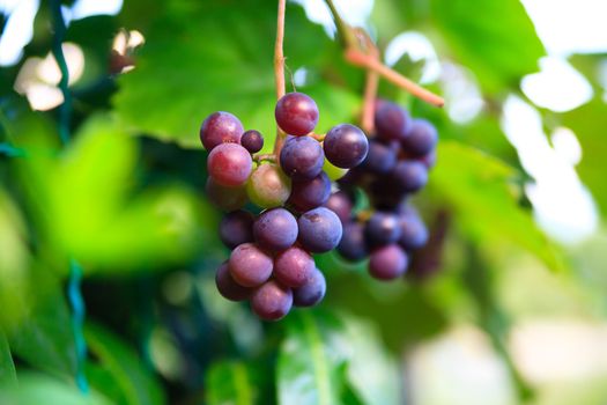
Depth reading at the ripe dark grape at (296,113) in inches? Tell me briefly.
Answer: About 14.2 inches.
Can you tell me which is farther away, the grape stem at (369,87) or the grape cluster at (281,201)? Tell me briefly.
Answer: It would be the grape stem.
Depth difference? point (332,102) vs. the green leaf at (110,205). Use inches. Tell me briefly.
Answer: The gap is 4.5 inches.
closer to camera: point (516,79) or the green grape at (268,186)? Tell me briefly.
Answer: The green grape at (268,186) is in front.
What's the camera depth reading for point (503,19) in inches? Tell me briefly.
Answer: Roughly 21.4 inches.
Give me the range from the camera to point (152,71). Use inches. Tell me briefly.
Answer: The depth is 19.9 inches.
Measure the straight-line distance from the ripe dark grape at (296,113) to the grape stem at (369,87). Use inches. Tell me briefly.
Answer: Around 5.5 inches, point to point.
